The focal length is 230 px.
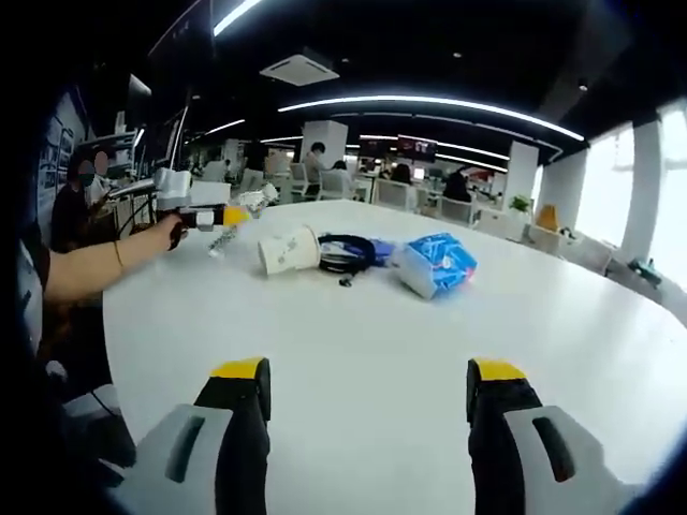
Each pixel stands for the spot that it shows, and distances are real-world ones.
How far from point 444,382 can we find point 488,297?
9.27 inches

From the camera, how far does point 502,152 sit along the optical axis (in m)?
4.287

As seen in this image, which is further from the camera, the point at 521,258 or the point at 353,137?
the point at 353,137

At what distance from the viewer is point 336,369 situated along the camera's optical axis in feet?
0.639

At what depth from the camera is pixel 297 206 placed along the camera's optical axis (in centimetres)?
93.5

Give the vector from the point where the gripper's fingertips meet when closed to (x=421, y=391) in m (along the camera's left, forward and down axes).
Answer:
(-0.040, 0.052, 0.064)

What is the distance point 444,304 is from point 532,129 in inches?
215.77

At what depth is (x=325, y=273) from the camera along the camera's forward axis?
38.4cm

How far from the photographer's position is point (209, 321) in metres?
0.216

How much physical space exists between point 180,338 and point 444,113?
5.580 m

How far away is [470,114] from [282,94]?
4264 mm

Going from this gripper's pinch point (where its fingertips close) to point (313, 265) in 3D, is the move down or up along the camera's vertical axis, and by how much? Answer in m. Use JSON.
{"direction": "up", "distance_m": 0.047}

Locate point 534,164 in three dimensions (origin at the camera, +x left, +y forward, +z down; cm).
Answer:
(-396.0, 388.8, -225.5)

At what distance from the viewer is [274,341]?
21.4 centimetres

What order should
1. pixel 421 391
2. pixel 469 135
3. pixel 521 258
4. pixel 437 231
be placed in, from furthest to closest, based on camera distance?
pixel 469 135 → pixel 437 231 → pixel 521 258 → pixel 421 391

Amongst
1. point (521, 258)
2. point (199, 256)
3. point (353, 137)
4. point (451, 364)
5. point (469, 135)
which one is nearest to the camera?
point (451, 364)

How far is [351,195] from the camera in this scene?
3673 mm

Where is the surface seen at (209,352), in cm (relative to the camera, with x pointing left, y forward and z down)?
(15.6, 17.5, 9.2)

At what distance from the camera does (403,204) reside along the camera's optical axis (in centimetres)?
286.0

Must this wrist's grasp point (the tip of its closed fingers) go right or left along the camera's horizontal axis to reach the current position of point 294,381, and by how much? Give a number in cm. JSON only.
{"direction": "left", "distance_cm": 7.3}

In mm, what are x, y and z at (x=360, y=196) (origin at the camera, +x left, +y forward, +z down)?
(87, 3865, -1115)

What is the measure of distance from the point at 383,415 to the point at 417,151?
407.3 cm

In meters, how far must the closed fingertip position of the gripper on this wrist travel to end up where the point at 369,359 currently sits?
0.097

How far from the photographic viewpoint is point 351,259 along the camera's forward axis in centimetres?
41.3

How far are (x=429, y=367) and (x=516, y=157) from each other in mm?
5760

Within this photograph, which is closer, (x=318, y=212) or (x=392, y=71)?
(x=318, y=212)

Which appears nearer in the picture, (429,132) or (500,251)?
(500,251)
